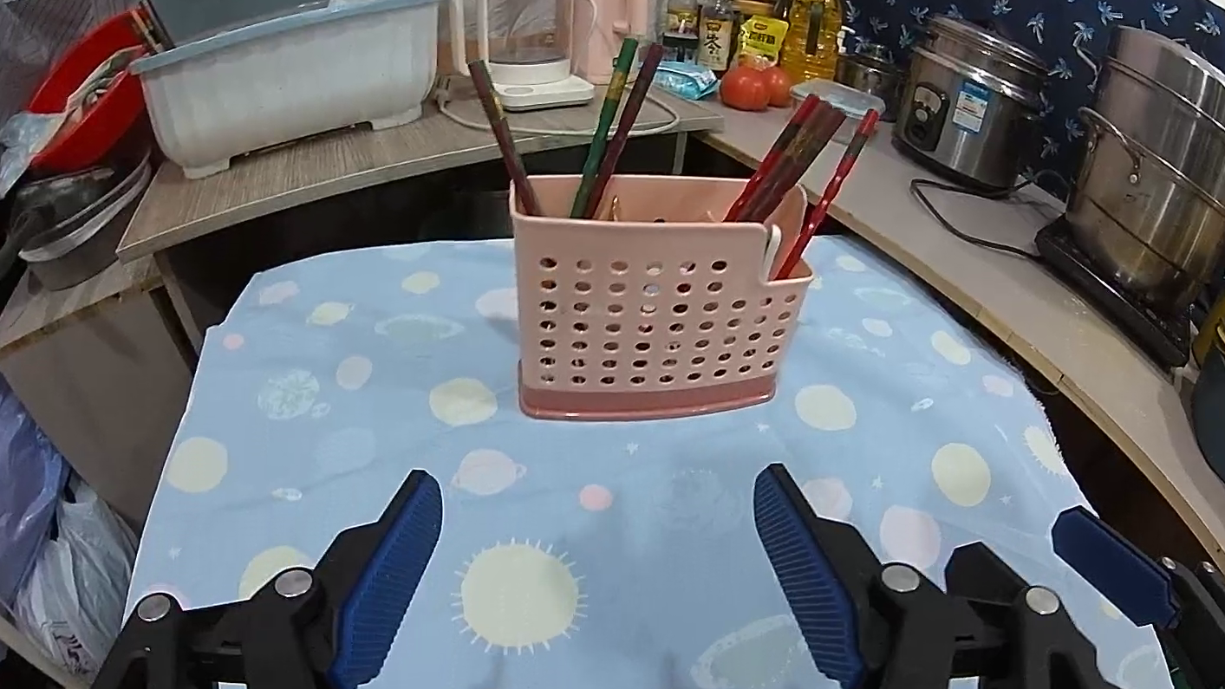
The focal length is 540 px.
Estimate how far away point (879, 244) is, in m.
0.538
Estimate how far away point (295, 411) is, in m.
0.336
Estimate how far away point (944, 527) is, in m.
0.283
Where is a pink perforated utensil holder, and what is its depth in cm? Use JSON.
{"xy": [653, 313], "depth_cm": 30.8}
